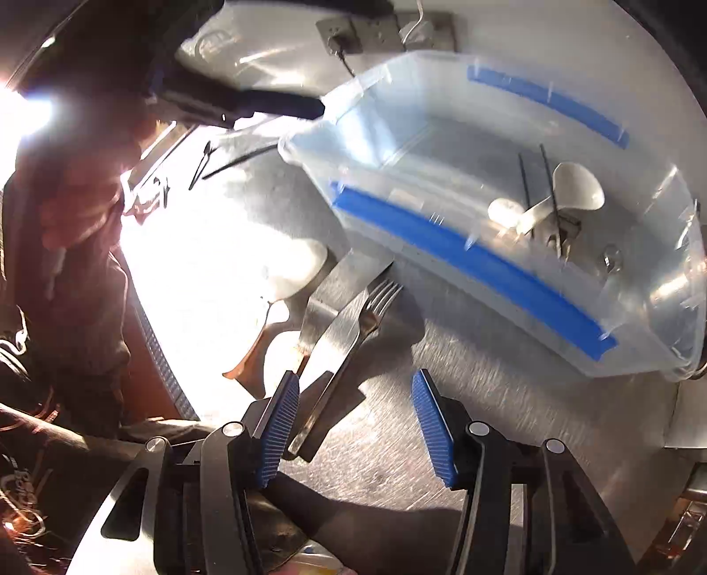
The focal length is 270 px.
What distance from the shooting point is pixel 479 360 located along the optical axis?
283 millimetres

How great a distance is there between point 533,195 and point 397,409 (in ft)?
1.191

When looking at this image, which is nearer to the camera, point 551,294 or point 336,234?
point 551,294

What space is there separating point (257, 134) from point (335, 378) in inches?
24.59

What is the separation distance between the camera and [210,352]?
379 mm

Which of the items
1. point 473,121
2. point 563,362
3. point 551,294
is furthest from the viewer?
point 473,121

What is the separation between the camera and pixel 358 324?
1.040 ft

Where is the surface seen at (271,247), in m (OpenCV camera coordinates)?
(-0.127, -0.093, 0.412)

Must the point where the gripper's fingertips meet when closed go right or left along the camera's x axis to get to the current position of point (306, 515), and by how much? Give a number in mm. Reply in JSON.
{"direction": "left", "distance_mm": 58}

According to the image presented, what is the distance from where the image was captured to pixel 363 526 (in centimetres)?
24.3

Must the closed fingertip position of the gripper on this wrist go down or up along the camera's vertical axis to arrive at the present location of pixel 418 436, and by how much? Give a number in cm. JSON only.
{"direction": "down", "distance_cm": 10.7}

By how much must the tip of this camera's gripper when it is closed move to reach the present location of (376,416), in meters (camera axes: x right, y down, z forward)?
(0.026, 0.087, 0.159)

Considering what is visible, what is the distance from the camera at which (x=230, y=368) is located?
13.45 inches

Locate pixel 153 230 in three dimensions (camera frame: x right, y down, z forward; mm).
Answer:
(-538, -205, 577)

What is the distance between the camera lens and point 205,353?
381mm

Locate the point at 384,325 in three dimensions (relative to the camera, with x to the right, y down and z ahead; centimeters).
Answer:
(3.8, 2.3, 32.3)

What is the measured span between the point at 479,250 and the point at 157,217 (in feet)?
2.566

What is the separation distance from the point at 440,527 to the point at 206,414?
35.1cm

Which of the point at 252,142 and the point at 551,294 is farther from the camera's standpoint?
the point at 252,142

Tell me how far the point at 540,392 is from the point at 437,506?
17.5 centimetres

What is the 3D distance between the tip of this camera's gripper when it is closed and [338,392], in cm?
19.3

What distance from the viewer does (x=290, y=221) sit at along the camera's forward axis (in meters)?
0.419

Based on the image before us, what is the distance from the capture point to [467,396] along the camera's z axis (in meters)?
0.273

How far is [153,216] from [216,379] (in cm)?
57.8

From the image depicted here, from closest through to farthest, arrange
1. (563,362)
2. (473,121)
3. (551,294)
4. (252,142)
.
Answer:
(551,294) < (563,362) < (473,121) < (252,142)

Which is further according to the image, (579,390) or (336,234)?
(336,234)

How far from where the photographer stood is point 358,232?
0.371 metres
